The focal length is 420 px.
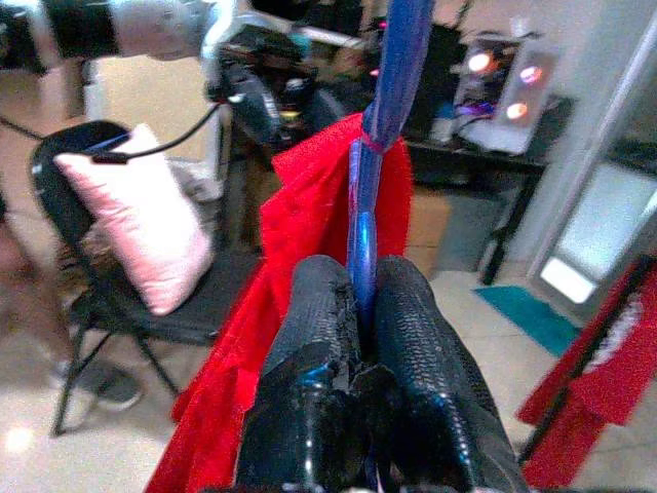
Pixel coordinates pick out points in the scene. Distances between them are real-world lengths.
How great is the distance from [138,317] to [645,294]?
1023 mm

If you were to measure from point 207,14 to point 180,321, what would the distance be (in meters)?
0.718

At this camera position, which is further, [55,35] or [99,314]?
[99,314]

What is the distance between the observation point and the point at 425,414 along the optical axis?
0.184 feet

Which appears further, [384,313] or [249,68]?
[249,68]

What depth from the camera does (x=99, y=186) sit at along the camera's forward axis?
80.7 centimetres

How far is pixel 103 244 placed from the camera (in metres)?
0.965

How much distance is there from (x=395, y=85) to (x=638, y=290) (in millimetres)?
952

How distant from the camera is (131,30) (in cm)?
30.3

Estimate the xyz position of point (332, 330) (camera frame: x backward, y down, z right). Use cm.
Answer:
(-6.6, 1.4, 0.1)

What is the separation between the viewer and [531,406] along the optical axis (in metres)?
1.007

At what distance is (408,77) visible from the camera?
71 millimetres

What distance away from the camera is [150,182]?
88.3cm

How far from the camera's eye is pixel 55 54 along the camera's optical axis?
291 millimetres

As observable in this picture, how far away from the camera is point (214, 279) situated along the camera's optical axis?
1.025 meters

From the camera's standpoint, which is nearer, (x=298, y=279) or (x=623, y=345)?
(x=298, y=279)

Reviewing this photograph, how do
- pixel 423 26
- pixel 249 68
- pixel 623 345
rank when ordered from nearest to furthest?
pixel 423 26 → pixel 249 68 → pixel 623 345

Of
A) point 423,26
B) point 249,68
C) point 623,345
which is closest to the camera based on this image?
point 423,26

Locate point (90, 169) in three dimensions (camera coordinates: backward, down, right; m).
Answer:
(-0.800, -0.139, -0.460)

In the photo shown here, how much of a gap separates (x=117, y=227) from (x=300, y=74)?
682 mm

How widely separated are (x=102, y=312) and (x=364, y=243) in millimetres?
937

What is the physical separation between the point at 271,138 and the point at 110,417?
1.074 metres

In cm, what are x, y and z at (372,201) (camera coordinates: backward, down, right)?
(-8.9, -0.9, 1.0)
